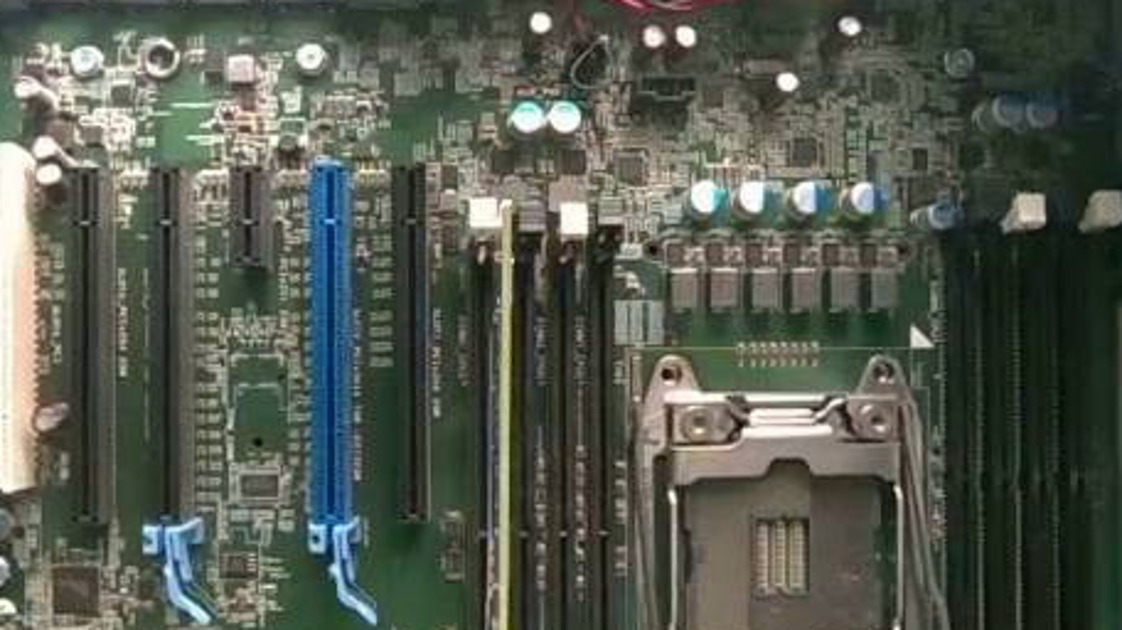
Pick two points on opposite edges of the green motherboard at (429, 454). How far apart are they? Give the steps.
Physical span ≈ 27.0 cm
Opposite edges: (39, 460), (1072, 445)
Apparent span = √((1072 − 39)² + (460 − 445)²) = 1033 px
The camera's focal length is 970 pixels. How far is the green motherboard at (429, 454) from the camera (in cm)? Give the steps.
Distance from the camera = focal length × physical span / apparent span = 970 × 27.0 / 1033 = 25.4 cm
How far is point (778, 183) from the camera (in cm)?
25.4
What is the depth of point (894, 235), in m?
0.255
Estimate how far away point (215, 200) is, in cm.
25.2
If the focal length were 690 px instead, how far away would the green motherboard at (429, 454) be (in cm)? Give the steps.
Distance from the camera = focal length × physical span / apparent span = 690 × 27.0 / 1033 = 18.0 cm
